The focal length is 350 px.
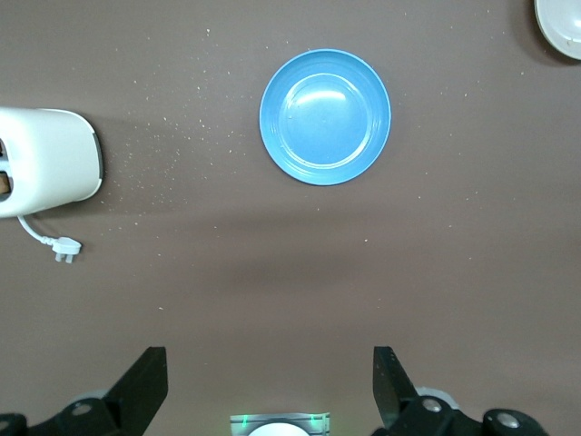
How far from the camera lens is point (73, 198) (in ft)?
1.646

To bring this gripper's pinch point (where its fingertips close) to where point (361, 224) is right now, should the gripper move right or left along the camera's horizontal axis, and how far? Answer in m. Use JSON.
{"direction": "right", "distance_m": 0.126}

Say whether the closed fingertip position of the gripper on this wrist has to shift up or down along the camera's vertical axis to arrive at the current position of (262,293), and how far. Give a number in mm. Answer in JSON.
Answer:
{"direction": "down", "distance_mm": 65}

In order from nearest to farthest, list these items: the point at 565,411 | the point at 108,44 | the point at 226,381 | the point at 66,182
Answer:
the point at 66,182 < the point at 108,44 < the point at 226,381 < the point at 565,411

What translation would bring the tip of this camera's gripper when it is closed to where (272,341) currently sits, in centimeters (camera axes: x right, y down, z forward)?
(-2.9, 16.0, 48.6)

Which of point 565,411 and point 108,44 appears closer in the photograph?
point 108,44

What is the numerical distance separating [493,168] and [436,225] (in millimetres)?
132

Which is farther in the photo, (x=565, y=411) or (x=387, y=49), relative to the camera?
(x=565, y=411)

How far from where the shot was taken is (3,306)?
0.611m

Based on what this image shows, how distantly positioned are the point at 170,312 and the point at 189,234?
0.150m

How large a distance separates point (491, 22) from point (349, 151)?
28.6 cm

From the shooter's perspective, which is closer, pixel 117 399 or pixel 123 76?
pixel 117 399

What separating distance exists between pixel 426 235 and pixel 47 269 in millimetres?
654

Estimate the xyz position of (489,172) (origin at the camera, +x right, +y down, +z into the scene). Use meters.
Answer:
(0.329, -0.083, 0.586)

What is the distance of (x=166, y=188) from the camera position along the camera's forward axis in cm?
57.1

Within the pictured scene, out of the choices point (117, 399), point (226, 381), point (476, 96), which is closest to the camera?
point (117, 399)

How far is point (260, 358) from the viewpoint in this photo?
2.157 ft

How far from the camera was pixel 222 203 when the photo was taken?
582 millimetres

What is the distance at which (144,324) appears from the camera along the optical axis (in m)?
0.631

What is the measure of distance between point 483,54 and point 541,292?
43.5 cm

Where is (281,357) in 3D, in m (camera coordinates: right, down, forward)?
(-0.022, 0.254, 0.659)

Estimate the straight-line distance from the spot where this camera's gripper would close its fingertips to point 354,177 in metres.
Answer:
0.426

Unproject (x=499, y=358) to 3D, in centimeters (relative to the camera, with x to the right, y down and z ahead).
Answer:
(40.0, 26.5, 67.7)

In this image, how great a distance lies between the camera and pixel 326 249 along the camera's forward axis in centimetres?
60.9

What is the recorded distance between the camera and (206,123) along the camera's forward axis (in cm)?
54.9

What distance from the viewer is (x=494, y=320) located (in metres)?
0.656

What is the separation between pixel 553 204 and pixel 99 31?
0.782 meters
